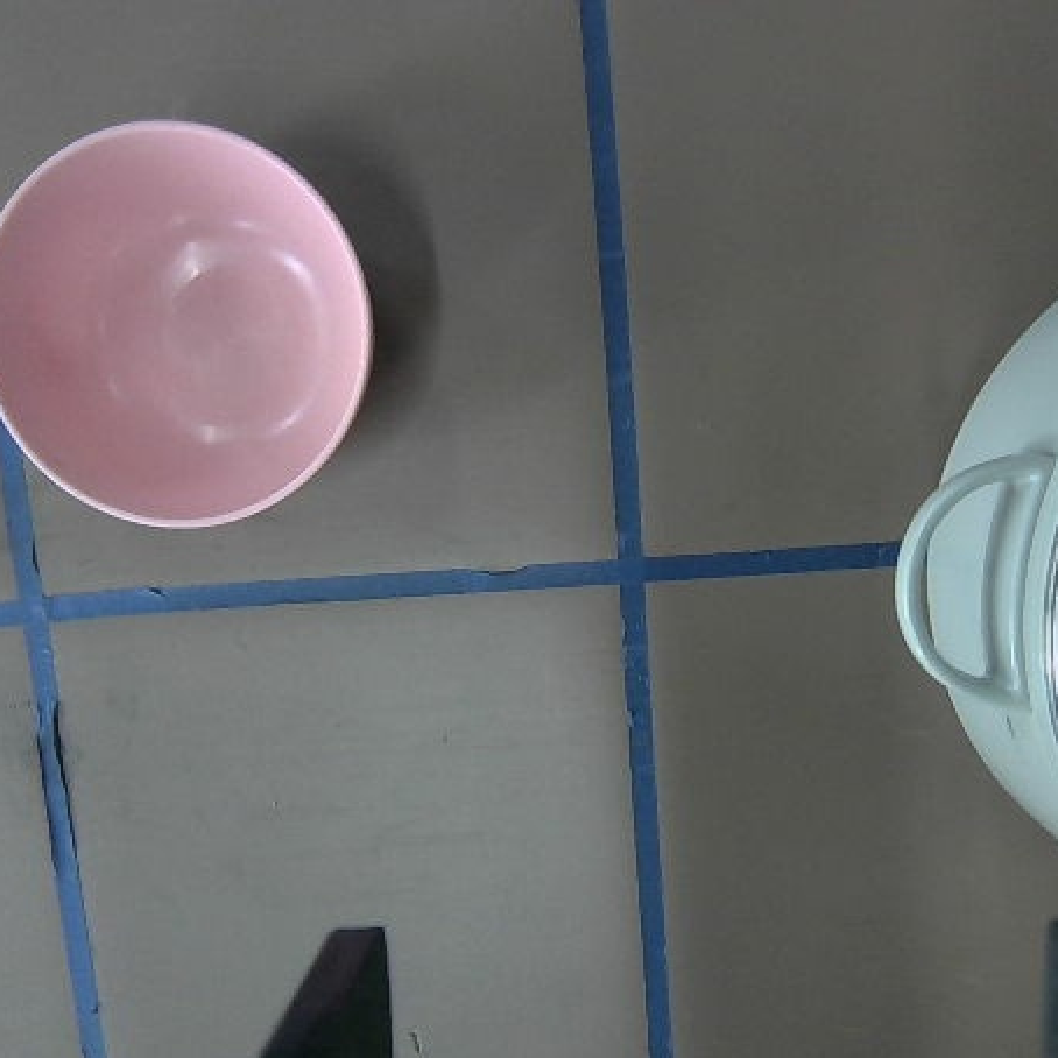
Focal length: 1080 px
[request] Quick check: is the pink bowl at (171, 320) more than 85 mm wide? (Y/N)
[reply] Y
[request] left or right: which way must the pink bowl at (171, 320) shift to be centred horizontally in the frame?
[reply] right
